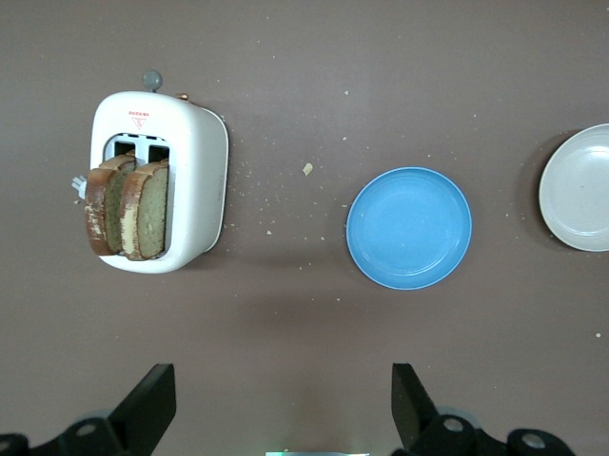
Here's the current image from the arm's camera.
(1) Along the viewing direction, how far away is point (45, 314)?
Solution: The distance between the camera and point (45, 314) comes out to 0.651 meters.
(2) Distance of point (299, 114) from the lens?
Solution: From the lens, point (299, 114) is about 0.577 meters away.
(3) Please compare point (547, 182) and point (225, 352) and say which is nearer to the camera.
Solution: Between point (547, 182) and point (225, 352), the lens is nearest to point (547, 182).
(4) how far away is point (547, 182) from point (333, 346)
Solution: The actual distance between point (333, 346) and point (547, 182) is close to 0.436 meters.
